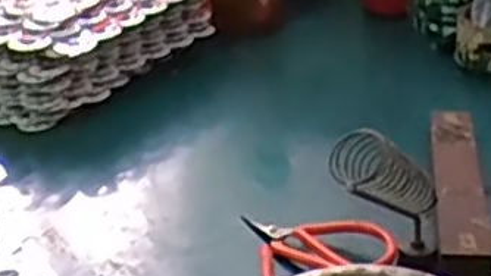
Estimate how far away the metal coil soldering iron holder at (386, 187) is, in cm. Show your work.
Edges: (329, 155), (427, 251)
Real size ≈ 7.2 cm
Size in the image = √((427 - 329)² + (251 - 155)²) = 137 px
Focal length ≈ 890 px
Distance from the camera = focal length × real size / size in the image = 890 × 7.2 / 137 = 46.8 cm
